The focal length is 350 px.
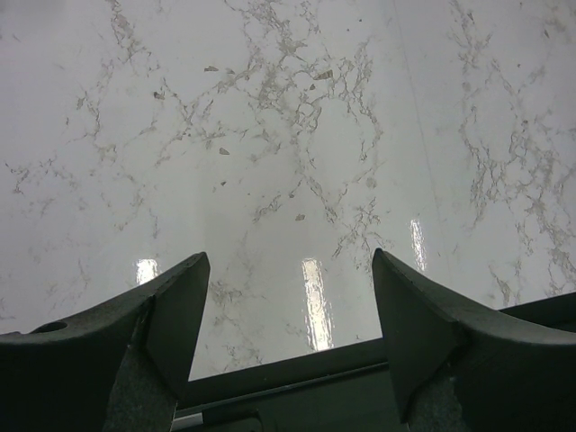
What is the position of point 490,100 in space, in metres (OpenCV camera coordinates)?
(0.259, -0.153, 0.456)

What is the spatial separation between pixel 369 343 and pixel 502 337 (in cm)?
33.3

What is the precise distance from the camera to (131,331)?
8.0cm

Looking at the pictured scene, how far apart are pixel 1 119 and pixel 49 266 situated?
0.468 ft

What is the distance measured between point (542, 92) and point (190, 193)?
1.595 ft

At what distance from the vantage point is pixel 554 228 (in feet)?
1.483

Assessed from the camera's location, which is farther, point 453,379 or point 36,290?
point 36,290

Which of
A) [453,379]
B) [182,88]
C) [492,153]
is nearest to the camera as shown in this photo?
[453,379]

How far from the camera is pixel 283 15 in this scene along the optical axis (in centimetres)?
40.2

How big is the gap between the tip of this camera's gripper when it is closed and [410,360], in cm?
6.3

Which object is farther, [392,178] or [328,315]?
[392,178]

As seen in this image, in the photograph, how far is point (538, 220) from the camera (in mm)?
448

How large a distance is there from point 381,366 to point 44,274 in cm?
33.7

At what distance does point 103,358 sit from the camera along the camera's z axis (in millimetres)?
68

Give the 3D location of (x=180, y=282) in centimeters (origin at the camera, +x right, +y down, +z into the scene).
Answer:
(-3.6, 2.1, 11.2)

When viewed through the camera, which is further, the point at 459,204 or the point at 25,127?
the point at 459,204

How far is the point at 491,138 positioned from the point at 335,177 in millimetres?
224

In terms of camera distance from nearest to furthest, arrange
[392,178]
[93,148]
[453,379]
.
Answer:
[453,379], [93,148], [392,178]

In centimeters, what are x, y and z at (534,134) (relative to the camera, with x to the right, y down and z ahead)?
(32.2, -11.1, 46.5)

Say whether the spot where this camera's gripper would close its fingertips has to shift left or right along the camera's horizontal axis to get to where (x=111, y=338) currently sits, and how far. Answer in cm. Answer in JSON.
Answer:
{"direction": "left", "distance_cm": 3.5}

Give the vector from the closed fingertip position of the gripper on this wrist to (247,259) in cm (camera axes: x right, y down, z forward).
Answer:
(-4.4, 2.4, 20.5)

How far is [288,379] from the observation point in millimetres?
348

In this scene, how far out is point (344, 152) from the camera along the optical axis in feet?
1.298

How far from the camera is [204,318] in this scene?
13.27 inches

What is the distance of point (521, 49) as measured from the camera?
48.1 centimetres

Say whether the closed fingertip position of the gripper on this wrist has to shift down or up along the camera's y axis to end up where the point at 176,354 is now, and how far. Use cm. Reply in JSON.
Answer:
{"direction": "down", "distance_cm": 2.4}

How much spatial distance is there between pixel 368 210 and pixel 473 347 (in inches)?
13.02
